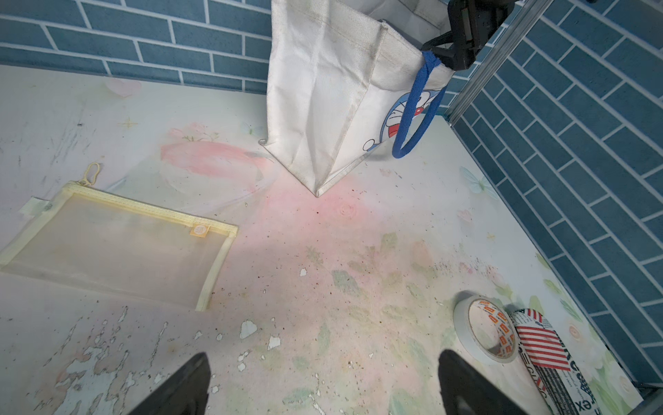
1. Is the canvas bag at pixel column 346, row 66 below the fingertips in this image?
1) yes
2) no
2
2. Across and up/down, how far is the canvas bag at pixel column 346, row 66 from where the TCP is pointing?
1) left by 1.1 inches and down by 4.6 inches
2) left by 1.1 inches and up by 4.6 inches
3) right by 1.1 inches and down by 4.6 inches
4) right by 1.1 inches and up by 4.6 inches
4
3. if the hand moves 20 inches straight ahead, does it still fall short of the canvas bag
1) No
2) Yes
1
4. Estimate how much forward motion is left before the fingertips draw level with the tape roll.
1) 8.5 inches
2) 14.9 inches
1
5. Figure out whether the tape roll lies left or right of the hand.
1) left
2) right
2
